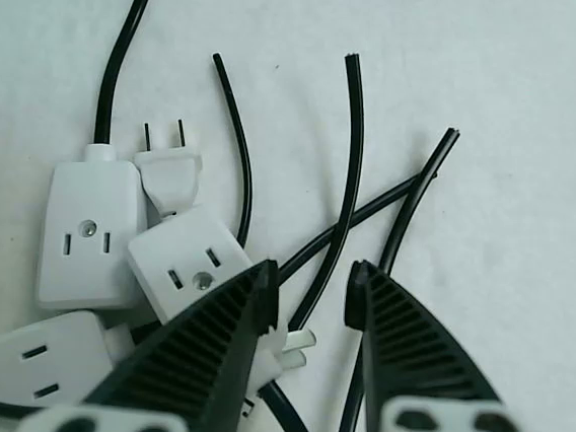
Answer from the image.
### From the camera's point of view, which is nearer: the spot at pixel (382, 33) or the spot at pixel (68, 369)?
spot at pixel (68, 369)

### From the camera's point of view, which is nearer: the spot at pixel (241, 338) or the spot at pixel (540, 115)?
spot at pixel (241, 338)

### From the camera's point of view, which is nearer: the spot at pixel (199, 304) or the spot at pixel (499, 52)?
spot at pixel (199, 304)

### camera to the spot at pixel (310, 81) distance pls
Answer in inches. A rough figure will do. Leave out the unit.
8

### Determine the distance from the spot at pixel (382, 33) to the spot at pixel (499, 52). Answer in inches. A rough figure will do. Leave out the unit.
2

